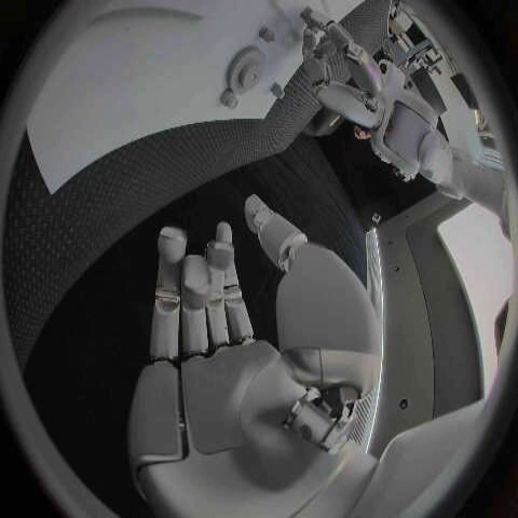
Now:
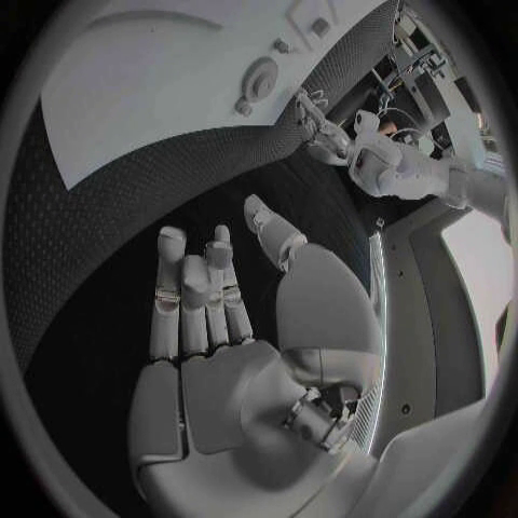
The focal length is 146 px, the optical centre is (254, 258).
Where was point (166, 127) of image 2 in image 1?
[156, 122]
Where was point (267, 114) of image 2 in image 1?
[255, 107]
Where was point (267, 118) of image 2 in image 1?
[256, 111]
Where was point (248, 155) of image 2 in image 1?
[241, 150]
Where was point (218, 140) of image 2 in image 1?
[209, 135]
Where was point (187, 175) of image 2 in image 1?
[178, 170]
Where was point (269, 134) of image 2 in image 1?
[260, 128]
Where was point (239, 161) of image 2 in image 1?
[231, 156]
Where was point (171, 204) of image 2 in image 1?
[163, 200]
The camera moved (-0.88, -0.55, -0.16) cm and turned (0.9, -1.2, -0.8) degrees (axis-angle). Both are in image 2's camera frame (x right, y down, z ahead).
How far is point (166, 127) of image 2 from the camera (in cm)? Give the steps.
Same point in image 1: (156, 122)
Lens distortion: too large to triangulate
Depth ≈ 12.2 cm
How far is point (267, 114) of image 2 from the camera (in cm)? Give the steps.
Same point in image 1: (255, 107)
Lens distortion: small
With the camera's turn undone = (255, 107) rotated by (-0.9, 1.2, 0.8) degrees = (260, 112)
Parallax in x = 260 − 267 = -7 px, too small to triangulate
Depth ≈ 25.0 cm
